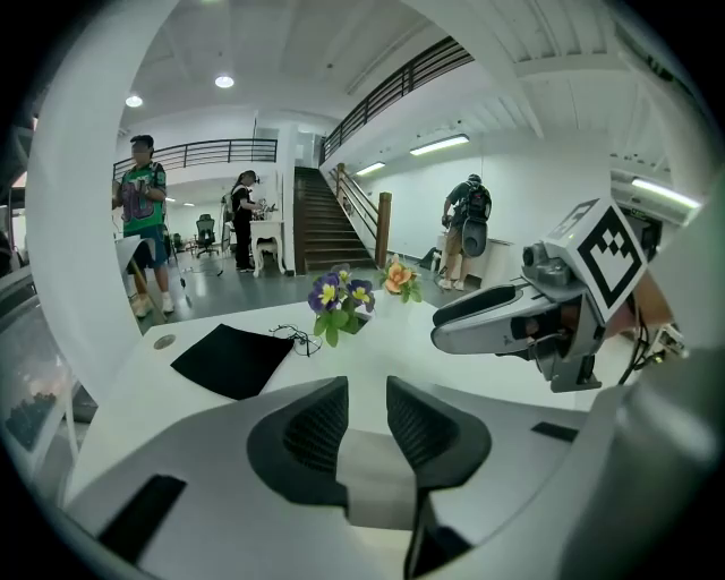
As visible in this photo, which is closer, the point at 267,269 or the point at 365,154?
the point at 267,269

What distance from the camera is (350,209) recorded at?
11.880 feet

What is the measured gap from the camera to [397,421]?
0.310 feet

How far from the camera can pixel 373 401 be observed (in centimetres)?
20.9

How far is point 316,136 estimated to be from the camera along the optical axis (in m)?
4.29

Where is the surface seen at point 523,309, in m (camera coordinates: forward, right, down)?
(0.098, 0.116, 0.013)

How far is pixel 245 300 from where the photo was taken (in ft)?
5.11

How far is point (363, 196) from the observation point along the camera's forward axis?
303.8cm

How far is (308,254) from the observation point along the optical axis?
2.58 m

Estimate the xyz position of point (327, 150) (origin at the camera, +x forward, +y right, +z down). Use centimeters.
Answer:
(415.5, -109.1, -420.9)

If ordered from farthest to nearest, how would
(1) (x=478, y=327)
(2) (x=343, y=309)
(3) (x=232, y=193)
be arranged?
1. (3) (x=232, y=193)
2. (2) (x=343, y=309)
3. (1) (x=478, y=327)

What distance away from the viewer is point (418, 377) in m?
0.25

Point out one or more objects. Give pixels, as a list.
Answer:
- glasses case (380,477)

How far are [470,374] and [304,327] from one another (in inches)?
13.38

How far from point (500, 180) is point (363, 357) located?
124.56 inches

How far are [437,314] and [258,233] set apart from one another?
99.48 inches

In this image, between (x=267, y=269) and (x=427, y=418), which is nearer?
(x=427, y=418)

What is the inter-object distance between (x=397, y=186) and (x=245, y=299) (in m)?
3.73
